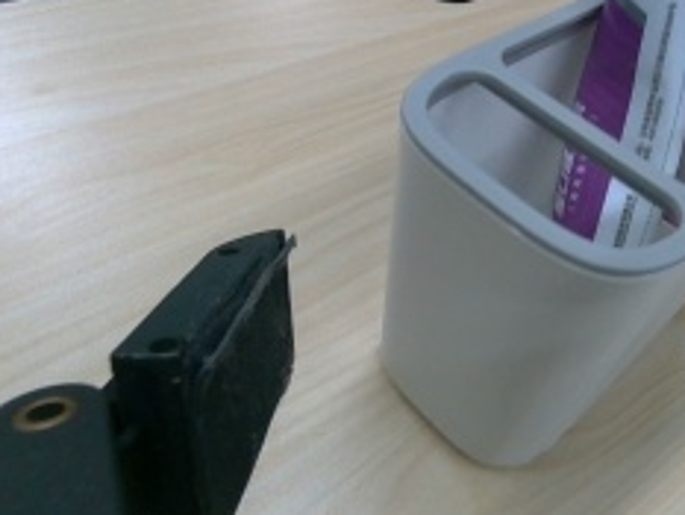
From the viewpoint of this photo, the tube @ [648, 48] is 0.17m away.
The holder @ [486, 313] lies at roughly 0.16m from the camera.
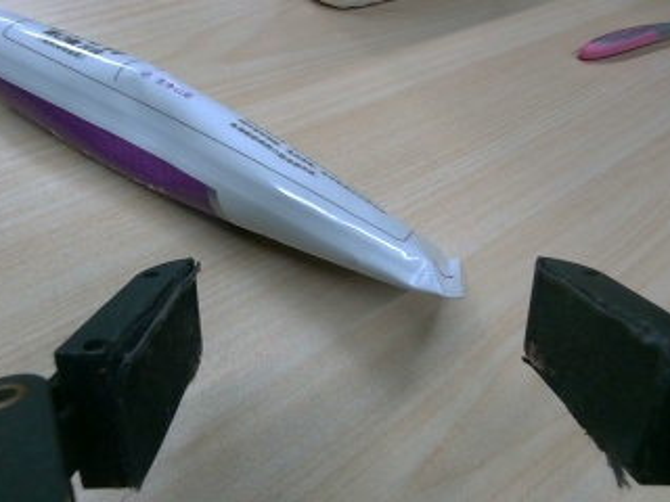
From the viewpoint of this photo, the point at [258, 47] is 0.21m away.
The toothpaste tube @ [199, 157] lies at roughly 0.14m from the camera.
